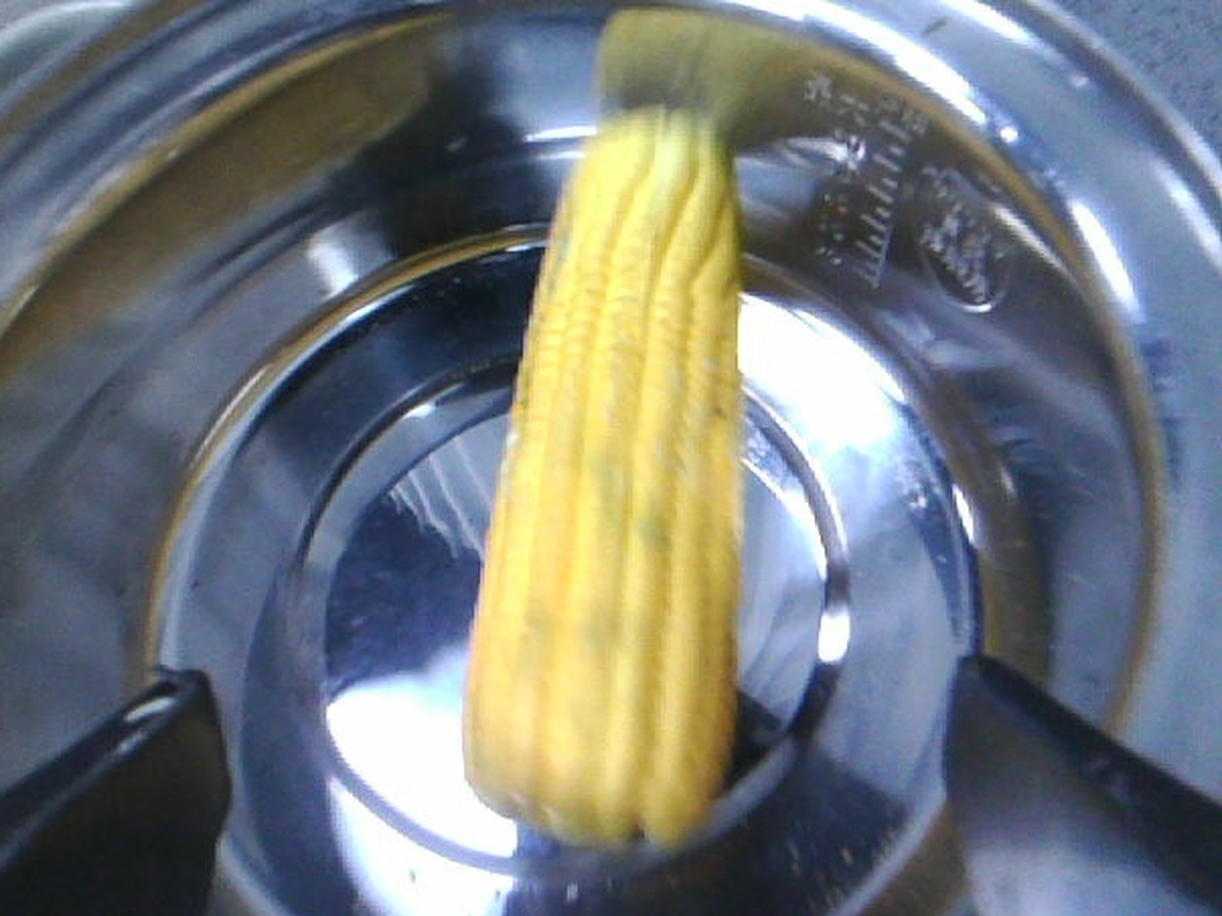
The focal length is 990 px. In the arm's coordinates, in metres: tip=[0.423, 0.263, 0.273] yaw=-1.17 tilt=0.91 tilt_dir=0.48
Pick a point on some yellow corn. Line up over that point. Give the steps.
Yellow corn: pixel (602, 653)
Spot straight below the gripper: (600, 770)
Gap right in the picture ≈ 0.001 m
Gap up in the picture ≈ 0.016 m
Picture right, in the arm's axes = (cos(yaw), sin(yaw)) = (cos(-1.17), sin(-1.17)) = (0.390, -0.921)
Picture up, in the arm's axes = (-sin(yaw), cos(yaw)) = (0.921, 0.390)
Move = gap right × picture right + gap up × picture up = 0.001 × (0.390, -0.921) + 0.016 × (0.921, 0.390) = (0.015, 0.005) m
New position = tip + move = (0.423, 0.263) + (0.015, 0.005) = (0.438, 0.268) m
Length of the move = √(0.015² + 0.005²) = 0.016 m
Already lined up (within 0.02 m)? 0.016 < 0.02, so yes
